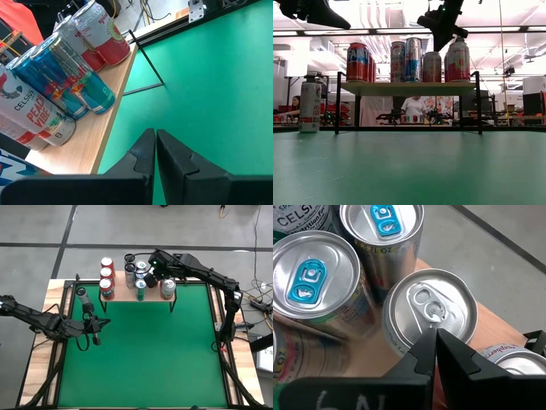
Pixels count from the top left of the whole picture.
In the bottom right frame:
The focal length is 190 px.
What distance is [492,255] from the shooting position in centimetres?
140.6

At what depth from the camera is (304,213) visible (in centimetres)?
10.3

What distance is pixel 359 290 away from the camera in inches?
4.32

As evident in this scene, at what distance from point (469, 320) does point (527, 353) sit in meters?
0.040

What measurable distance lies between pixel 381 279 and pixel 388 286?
0.017 m

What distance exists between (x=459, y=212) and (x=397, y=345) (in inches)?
64.86

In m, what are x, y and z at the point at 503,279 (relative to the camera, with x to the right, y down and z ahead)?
(0.699, -0.207, 1.353)

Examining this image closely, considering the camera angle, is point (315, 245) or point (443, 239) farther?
point (443, 239)

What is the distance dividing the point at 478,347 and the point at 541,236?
5.755 ft

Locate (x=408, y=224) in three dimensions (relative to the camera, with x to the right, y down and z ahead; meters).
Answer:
(0.000, -0.051, 0.116)

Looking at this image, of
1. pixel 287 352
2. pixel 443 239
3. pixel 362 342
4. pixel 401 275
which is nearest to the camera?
pixel 287 352

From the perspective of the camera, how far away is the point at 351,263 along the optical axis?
0.107m

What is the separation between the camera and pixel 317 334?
142 mm

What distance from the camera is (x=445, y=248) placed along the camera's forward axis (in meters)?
1.395

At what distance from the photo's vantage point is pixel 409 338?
11.3 centimetres

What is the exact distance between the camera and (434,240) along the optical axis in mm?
1407

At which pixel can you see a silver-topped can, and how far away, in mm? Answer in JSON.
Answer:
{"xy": [433, 310], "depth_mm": 112}

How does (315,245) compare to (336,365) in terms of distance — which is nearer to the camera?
(315,245)
